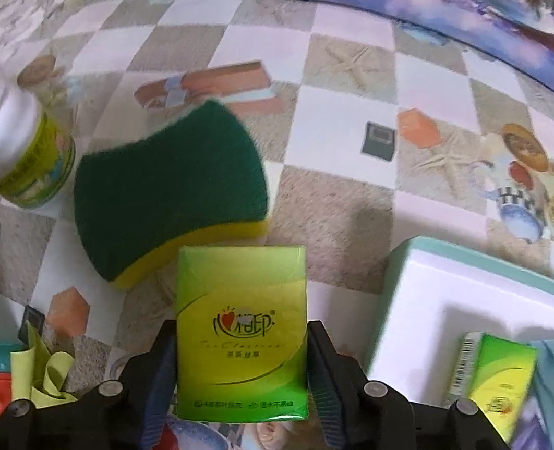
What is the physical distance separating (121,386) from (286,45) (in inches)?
9.23

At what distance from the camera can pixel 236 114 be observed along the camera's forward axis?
19.2 cm

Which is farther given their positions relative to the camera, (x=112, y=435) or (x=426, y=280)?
(x=426, y=280)

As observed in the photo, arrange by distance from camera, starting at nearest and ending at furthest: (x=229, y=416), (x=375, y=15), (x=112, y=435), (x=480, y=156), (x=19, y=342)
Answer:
(x=112, y=435) < (x=229, y=416) < (x=19, y=342) < (x=480, y=156) < (x=375, y=15)

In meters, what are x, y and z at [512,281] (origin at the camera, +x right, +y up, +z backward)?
(0.135, -0.029, -0.144)

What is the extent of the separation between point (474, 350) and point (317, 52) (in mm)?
214

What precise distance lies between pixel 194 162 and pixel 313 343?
0.100 meters

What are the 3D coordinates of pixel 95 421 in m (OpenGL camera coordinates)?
(-0.040, -0.045, -0.054)

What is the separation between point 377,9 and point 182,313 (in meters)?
0.283

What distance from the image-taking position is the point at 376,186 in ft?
0.582

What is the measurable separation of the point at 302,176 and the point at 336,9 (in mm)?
176

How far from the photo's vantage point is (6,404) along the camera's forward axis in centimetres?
10.3

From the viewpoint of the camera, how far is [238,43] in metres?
0.215

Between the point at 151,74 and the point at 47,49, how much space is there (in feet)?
0.510

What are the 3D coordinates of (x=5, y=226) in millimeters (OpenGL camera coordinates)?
(-191, 2, -168)

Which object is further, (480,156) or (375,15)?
(375,15)

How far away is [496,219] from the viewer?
0.173 m

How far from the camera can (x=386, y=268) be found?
0.162 m

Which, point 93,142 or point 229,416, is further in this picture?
point 93,142

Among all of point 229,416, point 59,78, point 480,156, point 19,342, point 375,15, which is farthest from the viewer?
point 375,15

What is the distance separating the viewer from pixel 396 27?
0.744 feet

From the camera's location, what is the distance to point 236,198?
14.5 centimetres

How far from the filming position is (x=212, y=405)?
93 mm
